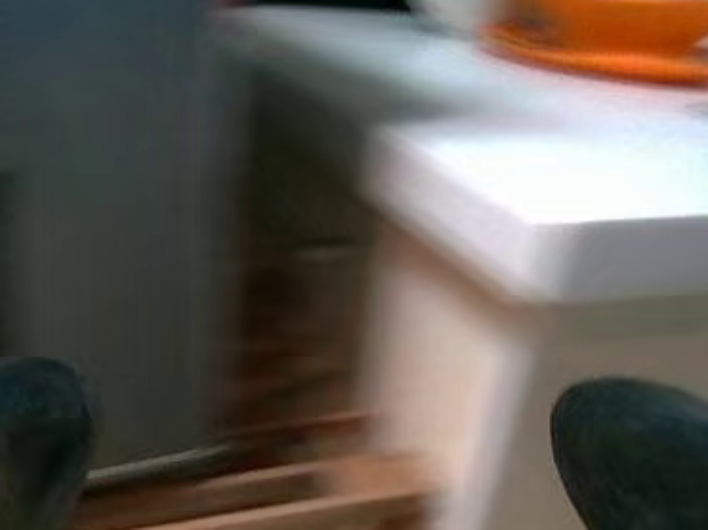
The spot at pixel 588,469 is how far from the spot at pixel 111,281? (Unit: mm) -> They're about 233 millimetres apart.
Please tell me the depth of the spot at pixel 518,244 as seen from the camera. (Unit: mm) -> That's 304 millimetres.
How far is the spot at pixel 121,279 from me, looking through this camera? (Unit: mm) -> Estimated at 296 millimetres.
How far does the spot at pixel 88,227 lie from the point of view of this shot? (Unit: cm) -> 28.1 centimetres, roughly.
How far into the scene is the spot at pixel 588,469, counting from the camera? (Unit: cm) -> The spot at pixel 588,469 sits about 9.6 centimetres away.
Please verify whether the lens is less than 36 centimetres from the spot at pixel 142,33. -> yes
